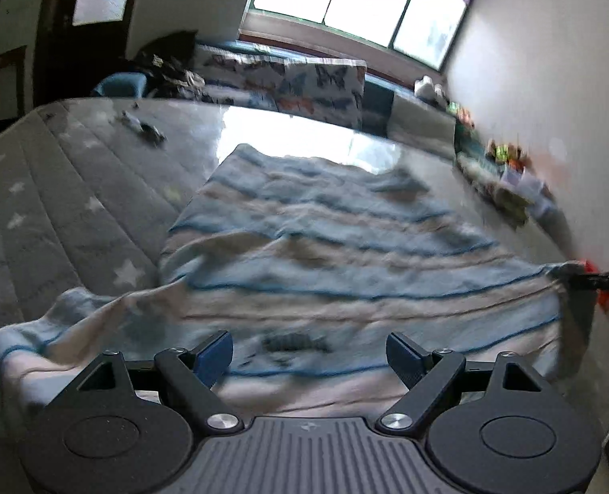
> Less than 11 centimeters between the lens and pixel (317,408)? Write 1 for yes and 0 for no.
0
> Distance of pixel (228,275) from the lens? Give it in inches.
8.4 inches
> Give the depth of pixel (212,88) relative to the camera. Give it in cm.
145.2 centimeters
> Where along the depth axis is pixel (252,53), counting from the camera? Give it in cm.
157.3 centimeters
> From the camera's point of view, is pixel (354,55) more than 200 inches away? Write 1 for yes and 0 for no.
0
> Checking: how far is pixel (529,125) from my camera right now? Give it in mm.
1592 millimeters
